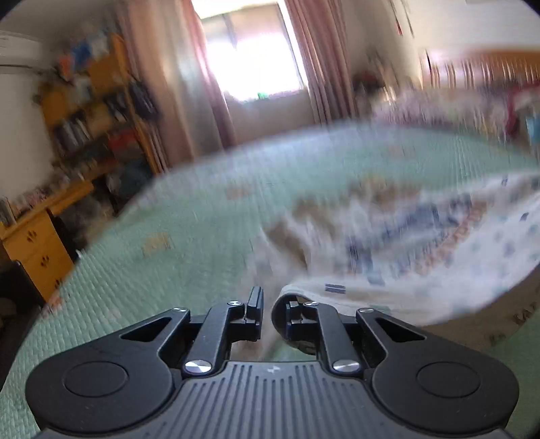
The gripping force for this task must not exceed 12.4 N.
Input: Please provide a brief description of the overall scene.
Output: The photograph shows a blurry bedroom with a bed covered in pale green fabric and rumpled blue-grey and whitish cloth lying on it. A bright window with curtains is in the background, and cluttered shelving stands on the left. A black gripper is visible along the bottom edge.
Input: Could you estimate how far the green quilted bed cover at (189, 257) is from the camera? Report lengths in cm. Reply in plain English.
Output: The green quilted bed cover at (189, 257) has a depth from the camera of 50.1 centimetres.
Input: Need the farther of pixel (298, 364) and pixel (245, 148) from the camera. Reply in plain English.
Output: Between pixel (298, 364) and pixel (245, 148), the greater distance from the camera belongs to pixel (245, 148).
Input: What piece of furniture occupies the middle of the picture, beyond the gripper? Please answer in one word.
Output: Bed
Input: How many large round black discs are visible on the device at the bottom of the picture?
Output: Two discs
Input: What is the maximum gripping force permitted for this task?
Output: 12.4 N
